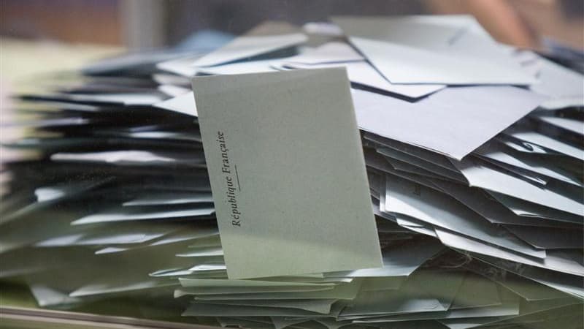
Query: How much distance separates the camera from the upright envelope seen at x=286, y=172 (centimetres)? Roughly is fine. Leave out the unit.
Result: 55
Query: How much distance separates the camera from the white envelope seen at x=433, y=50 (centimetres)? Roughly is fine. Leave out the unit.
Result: 72
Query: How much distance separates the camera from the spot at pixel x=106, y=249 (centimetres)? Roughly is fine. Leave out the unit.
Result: 62
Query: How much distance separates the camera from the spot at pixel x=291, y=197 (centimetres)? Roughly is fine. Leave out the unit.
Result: 55
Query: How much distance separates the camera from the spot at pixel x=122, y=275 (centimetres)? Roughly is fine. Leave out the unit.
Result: 63
